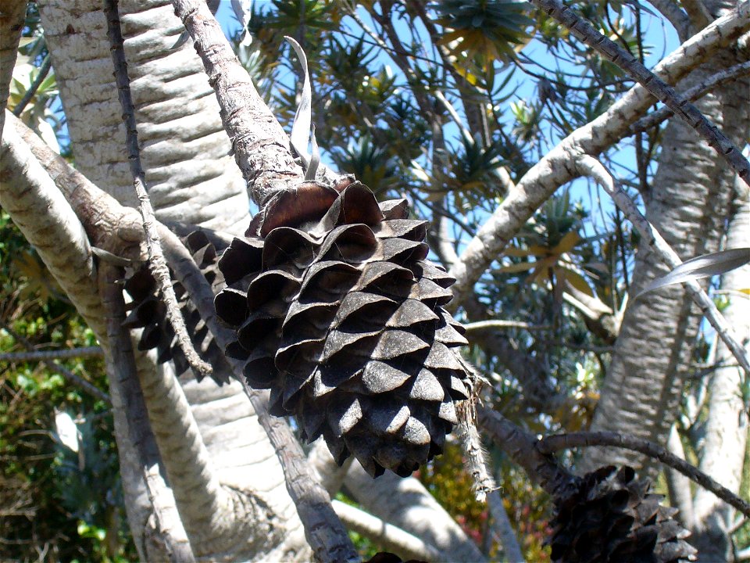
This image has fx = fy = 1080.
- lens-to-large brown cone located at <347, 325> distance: 32.2 centimeters
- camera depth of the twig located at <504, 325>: 65.3 centimeters
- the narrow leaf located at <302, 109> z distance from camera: 35.4 centimeters
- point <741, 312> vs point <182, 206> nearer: point <182, 206>
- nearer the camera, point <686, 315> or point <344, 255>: point <344, 255>
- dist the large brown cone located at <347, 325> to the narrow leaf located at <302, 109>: 7.8 centimeters
